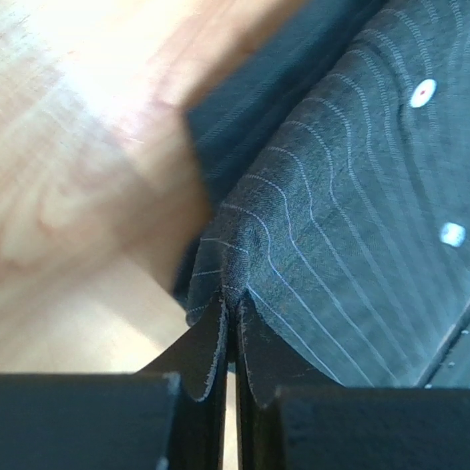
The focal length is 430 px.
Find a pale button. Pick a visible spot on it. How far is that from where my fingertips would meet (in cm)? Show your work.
Where the fingertips would meet: pixel (232, 299), depth ≈ 14.9 cm
Pale button: pixel (423, 92), depth ≈ 22.5 cm
Forward = object depth − fingertip depth = 22.5 − 14.9 = 7.6 cm
Right of the fingertips ≈ 9.9 cm
Down from the fingertips ≈ -9.8 cm
Straight-line distance = √(forward² + right² + down²) = √(7.6² + 9.9² + (-9.8)²) = 15.9 cm
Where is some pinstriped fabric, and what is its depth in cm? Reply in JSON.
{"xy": [376, 169], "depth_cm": 21.8}
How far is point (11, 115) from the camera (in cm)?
11.9
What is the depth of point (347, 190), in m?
0.206
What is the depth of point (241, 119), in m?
0.171
